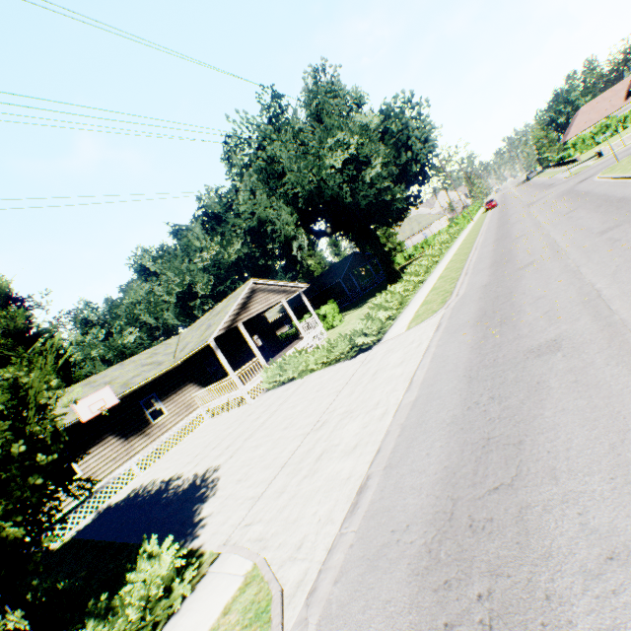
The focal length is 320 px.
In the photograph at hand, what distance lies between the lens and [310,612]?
13.9ft

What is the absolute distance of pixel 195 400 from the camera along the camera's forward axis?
21391mm

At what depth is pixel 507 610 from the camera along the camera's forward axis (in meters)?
3.08

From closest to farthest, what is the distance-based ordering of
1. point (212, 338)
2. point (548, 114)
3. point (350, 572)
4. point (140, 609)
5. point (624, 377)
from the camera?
point (350, 572), point (624, 377), point (140, 609), point (212, 338), point (548, 114)

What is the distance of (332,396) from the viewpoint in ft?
38.7

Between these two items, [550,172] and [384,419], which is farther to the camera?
[550,172]

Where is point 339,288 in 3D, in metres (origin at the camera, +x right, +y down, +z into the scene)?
(3.73, -4.19, 48.72)

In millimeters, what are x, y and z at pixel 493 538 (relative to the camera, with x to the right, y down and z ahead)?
(2128, 2671, 3773)

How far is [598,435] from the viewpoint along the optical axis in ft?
13.9

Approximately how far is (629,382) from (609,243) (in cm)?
812

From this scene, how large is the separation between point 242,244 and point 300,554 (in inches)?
1845

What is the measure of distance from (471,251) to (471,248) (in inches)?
65.1

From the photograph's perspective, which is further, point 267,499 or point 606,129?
point 606,129

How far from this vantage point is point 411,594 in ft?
12.2

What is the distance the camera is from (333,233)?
34.5 m

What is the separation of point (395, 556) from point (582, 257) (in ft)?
36.8

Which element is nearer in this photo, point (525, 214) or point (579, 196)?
point (579, 196)

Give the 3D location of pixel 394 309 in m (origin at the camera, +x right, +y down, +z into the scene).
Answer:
(4.63, -0.37, 18.42)

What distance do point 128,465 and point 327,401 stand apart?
1317 cm

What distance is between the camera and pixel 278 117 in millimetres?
33281

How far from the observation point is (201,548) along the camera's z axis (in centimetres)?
724

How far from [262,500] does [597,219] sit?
17.1 m

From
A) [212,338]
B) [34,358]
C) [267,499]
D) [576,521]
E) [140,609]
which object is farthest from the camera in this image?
[34,358]
